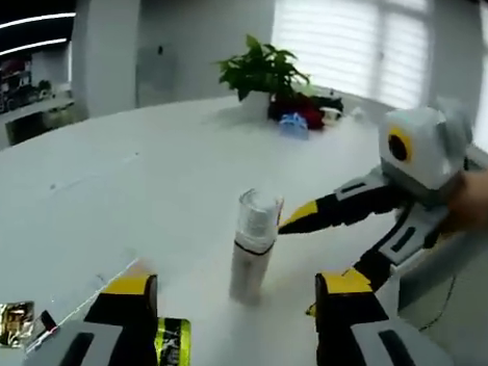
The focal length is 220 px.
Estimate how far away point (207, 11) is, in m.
2.158
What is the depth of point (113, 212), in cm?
31.4
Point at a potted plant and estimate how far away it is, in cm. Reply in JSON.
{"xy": [264, 72], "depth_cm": 78.8}
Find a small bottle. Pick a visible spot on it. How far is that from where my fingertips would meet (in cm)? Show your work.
Where the fingertips would meet: pixel (224, 267), depth ≈ 12.4 cm
Small bottle: pixel (260, 209), depth ≈ 15.2 cm
Forward = object depth - fingertip depth = 15.2 - 12.4 = 2.8 cm
Right of the fingertips ≈ 2.4 cm
Down from the fingertips ≈ -3.2 cm
Straight-line distance = sqrt(forward^2 + right^2 + down^2) = sqrt(2.8^2 + 2.4^2 + (-3.2)^2) = 4.9 cm
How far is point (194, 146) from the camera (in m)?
0.592
